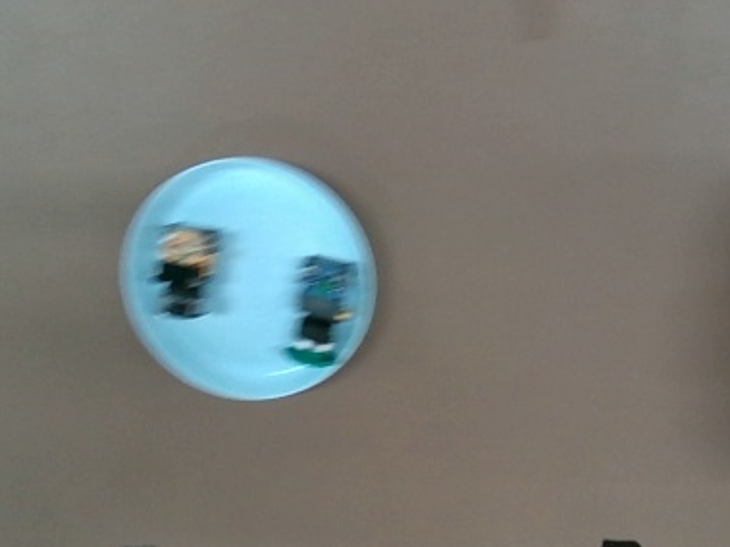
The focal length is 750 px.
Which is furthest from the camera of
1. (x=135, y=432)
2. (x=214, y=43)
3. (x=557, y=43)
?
(x=135, y=432)

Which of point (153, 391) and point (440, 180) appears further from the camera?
point (153, 391)

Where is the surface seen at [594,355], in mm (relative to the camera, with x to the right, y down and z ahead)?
(175, 62, 555)

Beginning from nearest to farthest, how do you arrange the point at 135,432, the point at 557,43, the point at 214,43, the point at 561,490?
the point at 557,43
the point at 214,43
the point at 561,490
the point at 135,432

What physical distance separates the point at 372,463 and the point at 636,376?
0.219m

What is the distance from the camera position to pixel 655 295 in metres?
0.538

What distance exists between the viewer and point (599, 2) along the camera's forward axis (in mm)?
499

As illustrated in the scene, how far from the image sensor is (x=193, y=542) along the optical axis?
64.1cm

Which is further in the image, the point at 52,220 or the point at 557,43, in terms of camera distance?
the point at 52,220

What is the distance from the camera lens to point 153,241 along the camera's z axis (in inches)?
22.59

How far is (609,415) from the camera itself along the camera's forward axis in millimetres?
564

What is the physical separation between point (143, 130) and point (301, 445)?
272mm

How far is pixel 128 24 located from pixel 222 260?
0.598 ft

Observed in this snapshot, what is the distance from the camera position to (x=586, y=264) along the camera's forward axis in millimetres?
541

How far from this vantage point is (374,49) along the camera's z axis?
20.81 inches

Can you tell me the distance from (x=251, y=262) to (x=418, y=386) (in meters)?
0.160

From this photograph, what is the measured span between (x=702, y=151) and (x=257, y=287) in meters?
0.342

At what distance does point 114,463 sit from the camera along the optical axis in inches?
24.97

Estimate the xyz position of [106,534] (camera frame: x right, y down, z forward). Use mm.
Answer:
(-218, 222, 651)

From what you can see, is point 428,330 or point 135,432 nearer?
point 428,330

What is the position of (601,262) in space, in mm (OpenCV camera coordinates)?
(175, -8, 539)

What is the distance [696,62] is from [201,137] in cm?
35.8

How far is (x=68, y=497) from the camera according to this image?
64.8cm
